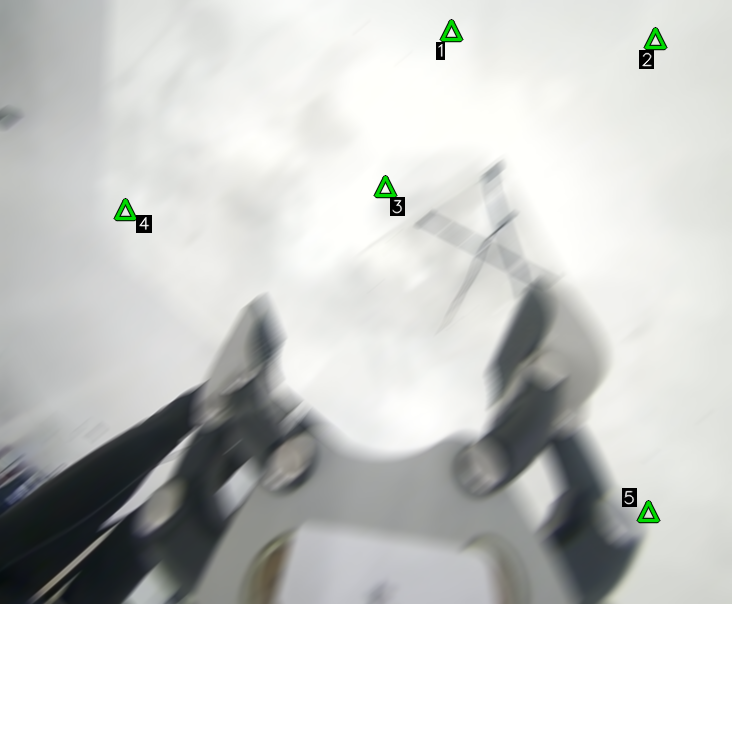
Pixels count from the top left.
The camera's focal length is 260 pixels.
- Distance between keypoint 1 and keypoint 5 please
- approx. 37.1 centimetres
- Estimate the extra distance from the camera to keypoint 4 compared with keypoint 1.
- approx. 12.7 centimetres
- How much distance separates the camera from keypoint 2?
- approx. 12.2 centimetres
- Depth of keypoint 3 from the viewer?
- approx. 18.4 centimetres
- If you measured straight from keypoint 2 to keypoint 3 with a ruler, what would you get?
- approx. 15.4 centimetres
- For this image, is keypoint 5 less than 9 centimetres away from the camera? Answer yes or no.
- no
